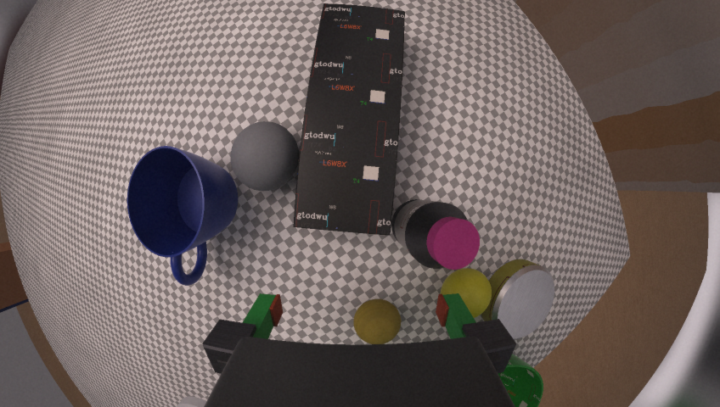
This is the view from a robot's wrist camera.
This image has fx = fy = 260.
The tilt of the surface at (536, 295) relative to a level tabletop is 0°.
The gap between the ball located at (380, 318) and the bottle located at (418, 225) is 5 centimeters.
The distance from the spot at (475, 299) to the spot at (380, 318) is 8 centimeters.
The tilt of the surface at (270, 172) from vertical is 47°.
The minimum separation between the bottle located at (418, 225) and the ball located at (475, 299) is 3 centimeters.
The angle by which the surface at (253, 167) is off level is 24°.
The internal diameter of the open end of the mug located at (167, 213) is 8 centimeters.
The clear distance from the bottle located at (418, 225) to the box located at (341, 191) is 1 centimeter.
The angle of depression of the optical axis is 86°.
